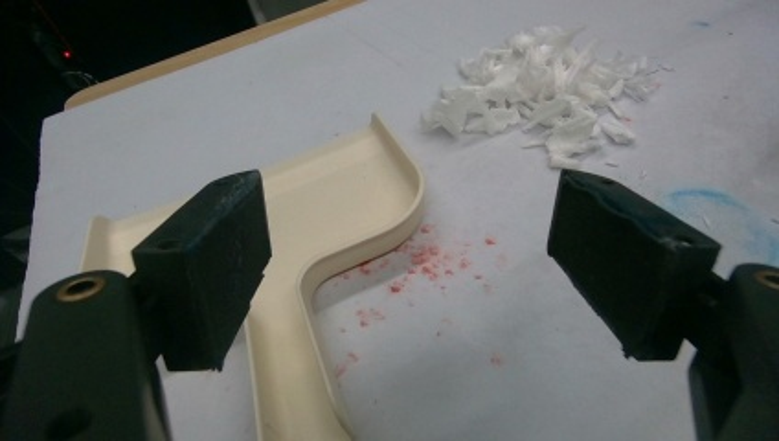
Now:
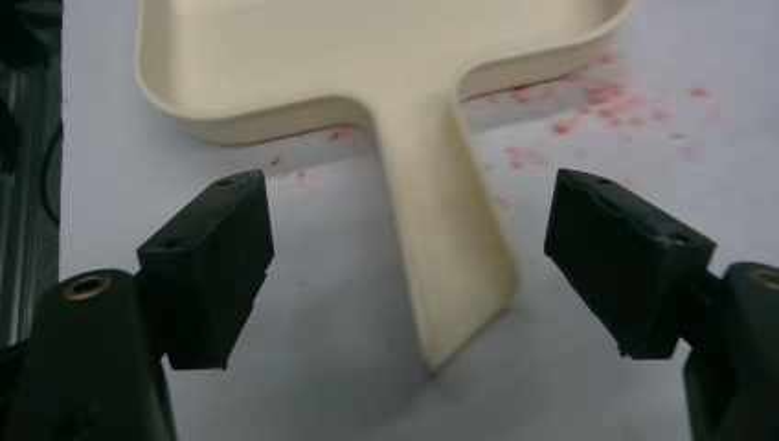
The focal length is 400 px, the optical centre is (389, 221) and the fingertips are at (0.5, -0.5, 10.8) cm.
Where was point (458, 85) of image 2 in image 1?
[301, 280]
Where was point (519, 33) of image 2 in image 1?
[363, 222]
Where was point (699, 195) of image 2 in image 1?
[497, 321]
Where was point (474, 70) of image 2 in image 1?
[315, 264]
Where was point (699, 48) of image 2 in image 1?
[487, 210]
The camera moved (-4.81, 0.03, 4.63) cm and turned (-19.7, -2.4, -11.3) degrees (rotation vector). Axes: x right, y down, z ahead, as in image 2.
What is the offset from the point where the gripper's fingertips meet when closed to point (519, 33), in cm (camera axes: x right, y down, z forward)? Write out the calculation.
Same point in image 1: (363, 222)
Lens distortion: small
With the camera's turn undone = (363, 222) rotated by (19.7, 2.4, 11.3) degrees = (393, 76)
Disparity in x = 393 - 519 = -126 px
Pixels from centre = 393 - 389 = 4 px
Depth = (focal length * move right - pixels from centre * move ahead) / disparity = (400 * (-4.81) - 4 * 4.63) / (-126) = (-1924 - 18.52) / (-126) = -1942.52 / (-126) = 15.4 cm
Right of the camera = (x - centre x) * depth / focal length = (519 - 389) * 15.4 / 400 = 5.0 cm
Down from the camera = (y - centre y) * depth / focal length = (33 - 221) * 15.4 / 400 = -7.2 cm
From the fingertips = (right, down, depth) - fingertips = (5.0, -7.2, 15.4) - (0.5, -0.5, 10.8) = (4.5, -6.7, 4.6) cm
Would closing now pinch that exact spot? no
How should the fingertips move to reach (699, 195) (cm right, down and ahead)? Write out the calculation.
Same point in image 1: (497, 321)
Lens distortion: small
With the camera's turn undone = (497, 321) rotated by (19.7, 2.4, 11.3) degrees = (503, 203)
Disparity in x = 503 - 699 = -196 px
Pixels from centre = 503 - 389 = 114 px
Depth = (focal length * move right - pixels from centre * move ahead) / disparity = (400 * (-4.81) - 114 * 4.63) / (-196) = (-1924 - 527.82) / (-196) = -2451.82 / (-196) = 12.5 cm
Right of the camera = (x - centre x) * depth / focal length = (699 - 389) * 12.5 / 400 = 9.7 cm
Down from the camera = (y - centre y) * depth / focal length = (195 - 221) * 12.5 / 400 = -0.8 cm
From the fingertips = (right, down, depth) - fingertips = (9.7, -0.8, 12.5) - (0.5, -0.5, 10.8) = (9.2, -0.3, 1.7) cm
Would closing now pinch that exact spot? no
